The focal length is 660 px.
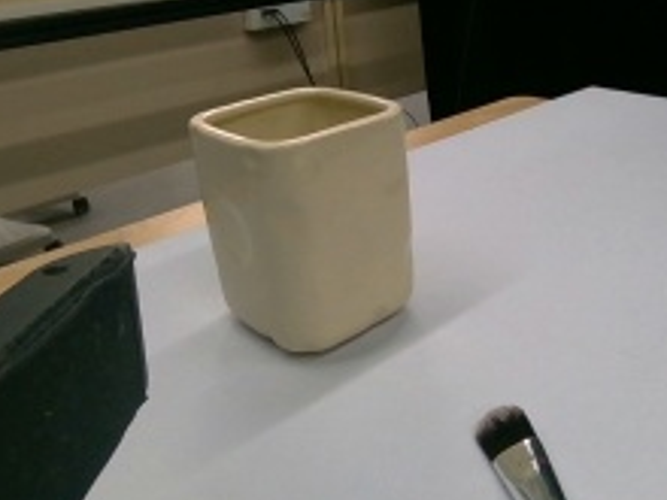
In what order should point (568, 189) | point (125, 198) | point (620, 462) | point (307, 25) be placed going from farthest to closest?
point (125, 198) > point (307, 25) > point (568, 189) > point (620, 462)

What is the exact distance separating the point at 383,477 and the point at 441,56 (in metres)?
1.491

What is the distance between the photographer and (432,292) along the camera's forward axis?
363mm

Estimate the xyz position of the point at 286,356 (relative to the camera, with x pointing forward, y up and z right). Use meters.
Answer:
(0.325, -0.051, -0.022)

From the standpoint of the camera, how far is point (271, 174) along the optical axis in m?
0.272

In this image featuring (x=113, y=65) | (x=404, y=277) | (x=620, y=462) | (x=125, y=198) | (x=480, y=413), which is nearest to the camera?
(x=620, y=462)

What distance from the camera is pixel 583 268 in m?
0.366

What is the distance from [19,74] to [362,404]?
50.10 inches

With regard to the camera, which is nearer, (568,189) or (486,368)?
(486,368)

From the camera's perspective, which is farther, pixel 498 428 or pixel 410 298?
pixel 410 298

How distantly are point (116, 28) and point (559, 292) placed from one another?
1.005m

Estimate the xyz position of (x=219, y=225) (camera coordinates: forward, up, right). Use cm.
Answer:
(31.7, 1.2, -5.3)

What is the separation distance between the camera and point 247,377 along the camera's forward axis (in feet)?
1.032

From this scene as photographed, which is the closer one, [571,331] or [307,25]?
[571,331]

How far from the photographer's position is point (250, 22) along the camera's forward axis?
1.547 m

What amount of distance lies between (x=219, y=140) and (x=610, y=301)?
211 millimetres

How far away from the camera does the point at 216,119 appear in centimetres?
31.9

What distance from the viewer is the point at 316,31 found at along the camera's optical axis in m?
1.666

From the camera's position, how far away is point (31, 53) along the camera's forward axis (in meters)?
1.314

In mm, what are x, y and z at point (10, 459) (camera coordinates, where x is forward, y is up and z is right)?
(67, -20, -31)

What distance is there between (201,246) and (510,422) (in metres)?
0.257

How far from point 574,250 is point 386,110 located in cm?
16.4

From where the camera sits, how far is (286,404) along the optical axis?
29.3 cm
